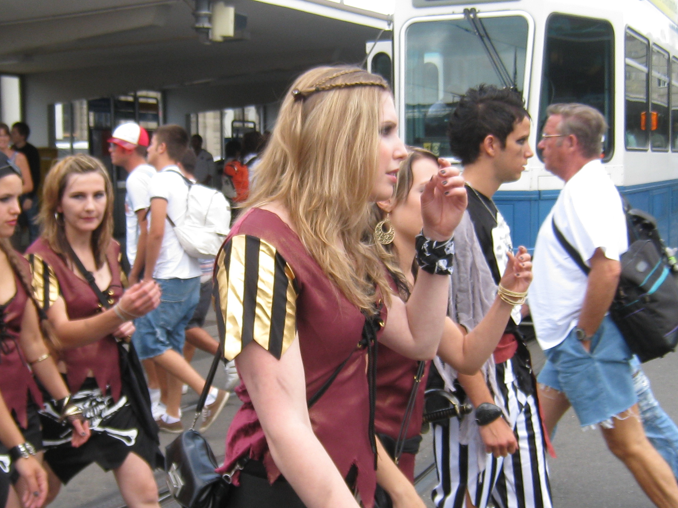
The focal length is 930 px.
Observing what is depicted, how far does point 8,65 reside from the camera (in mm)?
15526

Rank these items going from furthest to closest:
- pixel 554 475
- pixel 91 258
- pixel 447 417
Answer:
pixel 554 475
pixel 91 258
pixel 447 417

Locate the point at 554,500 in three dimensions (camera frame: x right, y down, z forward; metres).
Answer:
(1.11, 1.28, 4.93)

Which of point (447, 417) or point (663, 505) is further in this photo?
point (663, 505)

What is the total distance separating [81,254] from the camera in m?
3.61

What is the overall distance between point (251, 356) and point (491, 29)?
7.47 meters

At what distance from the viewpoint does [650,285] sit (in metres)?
3.93

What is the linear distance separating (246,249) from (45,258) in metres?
1.92

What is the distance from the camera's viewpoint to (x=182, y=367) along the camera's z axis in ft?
18.9

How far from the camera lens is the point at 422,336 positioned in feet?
7.50

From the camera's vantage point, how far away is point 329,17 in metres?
12.6

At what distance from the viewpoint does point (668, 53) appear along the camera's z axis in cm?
1130

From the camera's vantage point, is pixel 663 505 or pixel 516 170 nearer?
pixel 516 170

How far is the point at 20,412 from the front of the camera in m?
3.19

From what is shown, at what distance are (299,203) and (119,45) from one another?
12613 mm

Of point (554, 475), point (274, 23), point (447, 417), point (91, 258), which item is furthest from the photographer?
point (274, 23)

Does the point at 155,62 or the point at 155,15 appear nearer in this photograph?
the point at 155,15

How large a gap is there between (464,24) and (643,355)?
547cm

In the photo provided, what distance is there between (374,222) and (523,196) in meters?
6.64

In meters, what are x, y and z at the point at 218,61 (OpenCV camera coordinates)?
(-2.22, -3.55, 16.92)

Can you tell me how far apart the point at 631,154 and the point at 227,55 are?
8.88m

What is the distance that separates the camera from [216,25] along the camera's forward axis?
10.5 metres

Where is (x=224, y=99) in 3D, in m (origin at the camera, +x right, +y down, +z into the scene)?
(-2.65, -3.56, 21.23)
